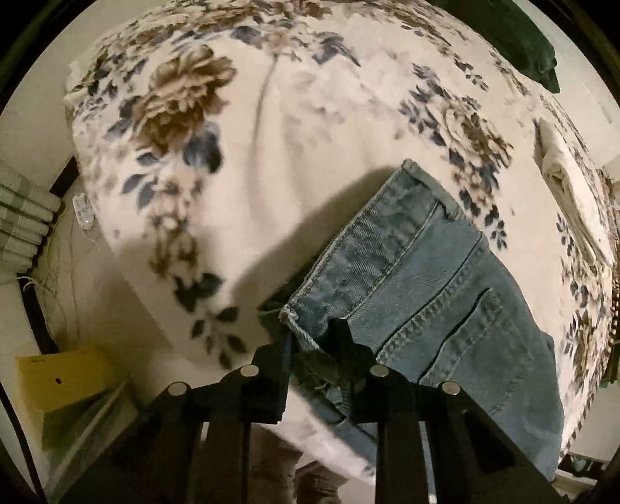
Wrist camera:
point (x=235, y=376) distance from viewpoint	0.075 m
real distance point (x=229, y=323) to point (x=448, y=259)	0.173 m
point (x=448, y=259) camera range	0.163 m
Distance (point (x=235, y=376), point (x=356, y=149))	0.189 m
